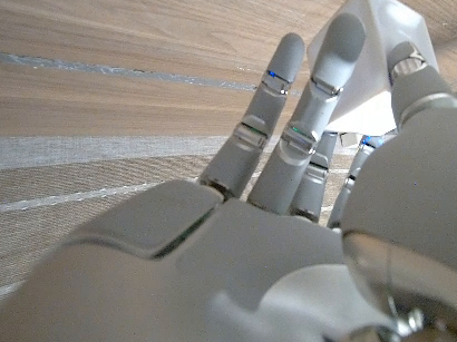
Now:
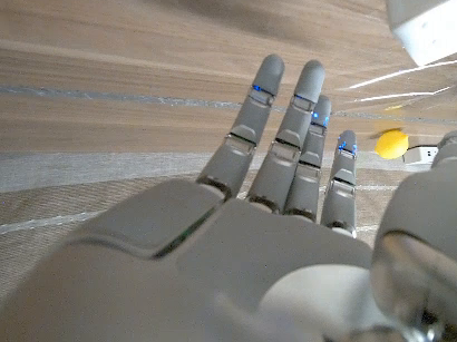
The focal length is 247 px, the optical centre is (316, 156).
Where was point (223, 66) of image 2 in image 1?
[97, 14]
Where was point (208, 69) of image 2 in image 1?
[77, 18]
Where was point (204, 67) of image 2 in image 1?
[69, 14]
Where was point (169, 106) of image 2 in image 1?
[36, 70]
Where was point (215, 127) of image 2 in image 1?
[116, 103]
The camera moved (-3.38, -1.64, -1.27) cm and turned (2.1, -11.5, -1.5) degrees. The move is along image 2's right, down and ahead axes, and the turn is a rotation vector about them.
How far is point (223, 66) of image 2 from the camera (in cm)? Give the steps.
Match in image 1: (97, 14)
Lens distortion: small, but non-square pixels can throw off triangulation
Depth ≈ 22.7 cm
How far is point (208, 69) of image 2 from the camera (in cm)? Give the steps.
Match in image 1: (77, 18)
Lens distortion: small, but non-square pixels can throw off triangulation
Depth ≈ 23.0 cm
